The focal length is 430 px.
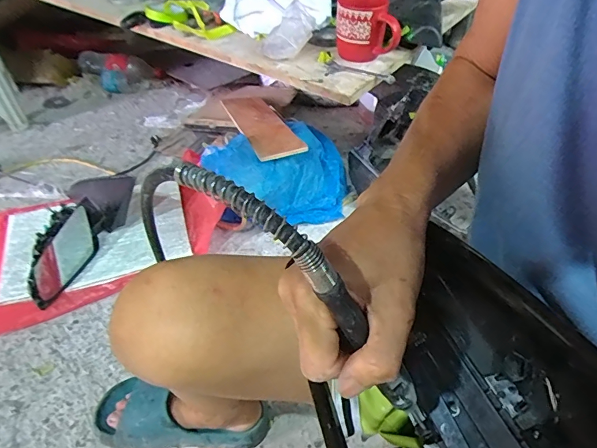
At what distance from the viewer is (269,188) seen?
978mm

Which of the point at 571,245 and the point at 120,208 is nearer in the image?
the point at 571,245

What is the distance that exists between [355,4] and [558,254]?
0.66 metres

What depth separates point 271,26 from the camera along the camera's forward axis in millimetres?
899

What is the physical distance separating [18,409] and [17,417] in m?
0.01

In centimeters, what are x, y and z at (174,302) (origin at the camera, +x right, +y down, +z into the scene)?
(-8.5, 5.4, 29.4)

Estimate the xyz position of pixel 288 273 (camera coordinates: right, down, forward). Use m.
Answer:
(-0.006, 0.028, 0.239)

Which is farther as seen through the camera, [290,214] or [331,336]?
[290,214]

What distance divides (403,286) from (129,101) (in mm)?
1522

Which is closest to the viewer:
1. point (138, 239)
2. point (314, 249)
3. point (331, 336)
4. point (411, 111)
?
point (314, 249)

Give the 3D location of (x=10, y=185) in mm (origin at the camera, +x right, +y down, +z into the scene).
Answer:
(-774, -103, 1152)

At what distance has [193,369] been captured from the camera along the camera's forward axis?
290 mm

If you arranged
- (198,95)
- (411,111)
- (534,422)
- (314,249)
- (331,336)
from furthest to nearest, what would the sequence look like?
(198,95) → (411,111) → (534,422) → (331,336) → (314,249)

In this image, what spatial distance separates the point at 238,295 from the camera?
0.31 meters

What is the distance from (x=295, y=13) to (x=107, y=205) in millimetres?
577

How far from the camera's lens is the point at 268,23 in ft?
2.95

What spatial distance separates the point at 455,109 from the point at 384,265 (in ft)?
0.58

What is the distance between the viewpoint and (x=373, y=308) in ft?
0.74

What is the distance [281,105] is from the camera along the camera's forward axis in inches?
53.86

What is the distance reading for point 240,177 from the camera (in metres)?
0.93

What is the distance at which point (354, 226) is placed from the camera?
0.835 feet

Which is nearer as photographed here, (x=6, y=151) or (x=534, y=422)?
(x=534, y=422)

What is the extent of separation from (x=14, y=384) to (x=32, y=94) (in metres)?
1.14
